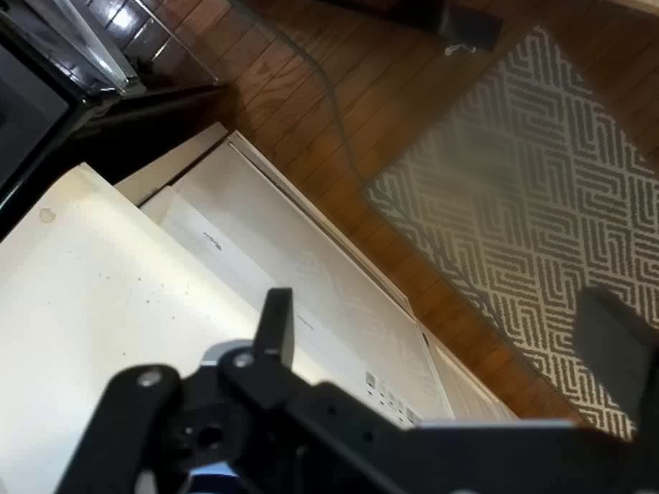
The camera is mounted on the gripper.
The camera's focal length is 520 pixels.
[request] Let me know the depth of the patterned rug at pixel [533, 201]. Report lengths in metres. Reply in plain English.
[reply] About 1.38 m.
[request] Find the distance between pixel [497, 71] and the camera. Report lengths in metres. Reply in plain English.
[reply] 1.28 m or so.
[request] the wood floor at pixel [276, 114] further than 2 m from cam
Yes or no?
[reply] No.
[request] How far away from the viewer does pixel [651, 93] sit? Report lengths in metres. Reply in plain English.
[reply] Approximately 1.30 m.
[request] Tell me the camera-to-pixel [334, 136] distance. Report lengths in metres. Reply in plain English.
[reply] It's 1.33 m away.
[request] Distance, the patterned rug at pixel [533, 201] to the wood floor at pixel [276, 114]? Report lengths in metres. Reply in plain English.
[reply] The distance is about 0.71 m.
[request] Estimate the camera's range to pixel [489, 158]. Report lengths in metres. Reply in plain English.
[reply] Approximately 1.35 m.
